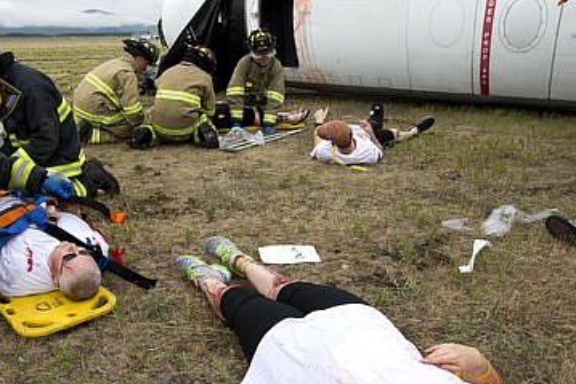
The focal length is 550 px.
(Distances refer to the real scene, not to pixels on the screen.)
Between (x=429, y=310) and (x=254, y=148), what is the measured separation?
15.2 ft

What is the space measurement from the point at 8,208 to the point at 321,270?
2186 millimetres

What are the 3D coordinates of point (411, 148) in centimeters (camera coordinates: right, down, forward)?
(156, -53, 730)

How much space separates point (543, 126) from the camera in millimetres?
8173

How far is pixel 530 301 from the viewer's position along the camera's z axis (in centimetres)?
357

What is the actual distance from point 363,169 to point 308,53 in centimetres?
401

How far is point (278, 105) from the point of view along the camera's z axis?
8.86 metres

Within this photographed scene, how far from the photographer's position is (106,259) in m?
3.55

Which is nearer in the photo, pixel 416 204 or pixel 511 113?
pixel 416 204

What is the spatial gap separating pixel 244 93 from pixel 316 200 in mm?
3827

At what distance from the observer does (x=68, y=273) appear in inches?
124

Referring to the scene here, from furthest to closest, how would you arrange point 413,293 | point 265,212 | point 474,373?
1. point 265,212
2. point 413,293
3. point 474,373

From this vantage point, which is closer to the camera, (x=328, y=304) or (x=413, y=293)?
(x=328, y=304)

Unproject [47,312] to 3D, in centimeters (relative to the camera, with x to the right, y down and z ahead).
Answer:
(-144, 72, 311)

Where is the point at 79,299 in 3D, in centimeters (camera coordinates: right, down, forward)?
(-129, 66, 323)

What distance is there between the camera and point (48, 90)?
15.8ft

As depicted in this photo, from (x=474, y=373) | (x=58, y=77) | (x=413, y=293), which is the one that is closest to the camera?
(x=474, y=373)

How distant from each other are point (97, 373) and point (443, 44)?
23.8 feet

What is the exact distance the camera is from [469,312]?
3433 millimetres

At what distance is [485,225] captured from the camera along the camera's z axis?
15.6ft

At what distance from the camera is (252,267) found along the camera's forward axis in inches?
138

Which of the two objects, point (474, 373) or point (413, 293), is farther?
point (413, 293)

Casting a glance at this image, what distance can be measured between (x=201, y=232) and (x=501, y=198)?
2.94 metres
